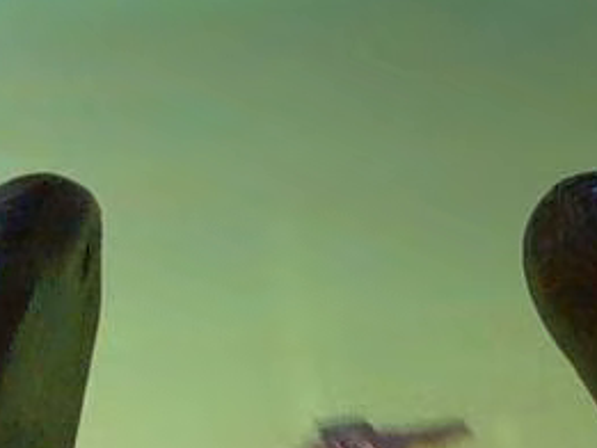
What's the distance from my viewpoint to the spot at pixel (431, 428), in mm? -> Roughly 291mm from the viewpoint.
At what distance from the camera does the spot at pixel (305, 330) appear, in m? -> The camera is 0.310m from the spot at pixel (305, 330).
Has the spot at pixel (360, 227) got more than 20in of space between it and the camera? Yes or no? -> No
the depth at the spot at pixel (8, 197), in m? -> About 0.091m from the camera.
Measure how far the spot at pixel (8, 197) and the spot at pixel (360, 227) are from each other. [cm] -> I get 26.0cm.
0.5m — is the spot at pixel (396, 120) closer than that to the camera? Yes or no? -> Yes
